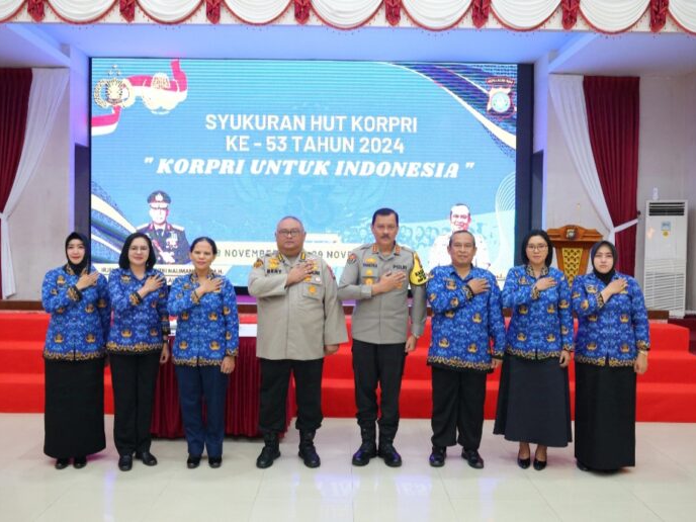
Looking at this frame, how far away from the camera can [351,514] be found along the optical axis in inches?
115

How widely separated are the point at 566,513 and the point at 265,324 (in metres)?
1.71

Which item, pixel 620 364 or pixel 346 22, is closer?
pixel 620 364

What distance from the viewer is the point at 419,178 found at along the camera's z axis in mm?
7855

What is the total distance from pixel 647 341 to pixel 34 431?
12.0 ft

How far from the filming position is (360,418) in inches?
142

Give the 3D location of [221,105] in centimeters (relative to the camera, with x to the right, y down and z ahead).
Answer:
(-151, -185, 782)

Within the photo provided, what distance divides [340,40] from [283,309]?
4615 millimetres

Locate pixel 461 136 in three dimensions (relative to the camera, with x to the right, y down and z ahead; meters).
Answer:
(1.36, -1.49, 7.88)

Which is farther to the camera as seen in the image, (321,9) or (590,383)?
(321,9)

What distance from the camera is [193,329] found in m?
3.46

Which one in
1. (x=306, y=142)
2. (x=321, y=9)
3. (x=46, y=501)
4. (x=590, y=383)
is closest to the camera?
(x=46, y=501)

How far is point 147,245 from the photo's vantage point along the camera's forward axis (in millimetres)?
3478

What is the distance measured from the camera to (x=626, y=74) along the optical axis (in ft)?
25.8

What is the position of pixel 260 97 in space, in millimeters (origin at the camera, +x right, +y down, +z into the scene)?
(-1044, -1947, 7839)

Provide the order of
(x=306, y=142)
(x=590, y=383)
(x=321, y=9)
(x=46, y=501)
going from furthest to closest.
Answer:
(x=306, y=142)
(x=321, y=9)
(x=590, y=383)
(x=46, y=501)

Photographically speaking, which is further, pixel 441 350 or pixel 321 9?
pixel 321 9

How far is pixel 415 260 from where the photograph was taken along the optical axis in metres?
3.66

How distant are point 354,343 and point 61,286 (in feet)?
5.14

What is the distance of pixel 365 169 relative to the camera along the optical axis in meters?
7.84

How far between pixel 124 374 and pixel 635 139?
671cm

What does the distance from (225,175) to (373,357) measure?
4.83m

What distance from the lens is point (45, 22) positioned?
483 centimetres
